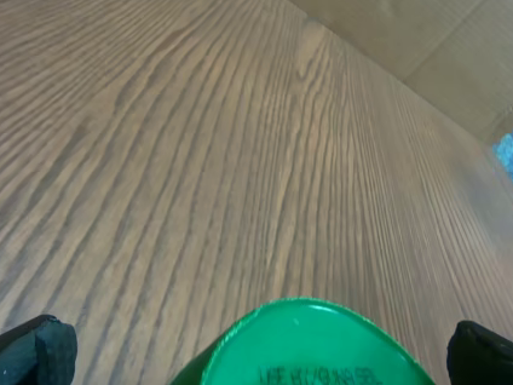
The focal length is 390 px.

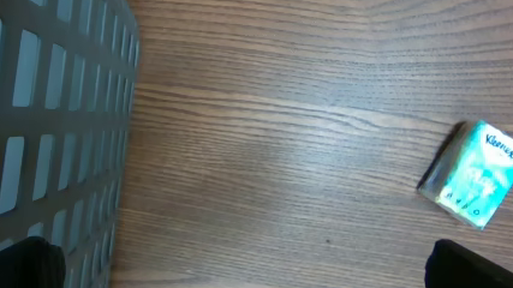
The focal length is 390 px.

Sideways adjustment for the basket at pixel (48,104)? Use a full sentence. Laterally, the basket at pixel (48,104) lies away from the gripper tips by 0.074 metres to the left.
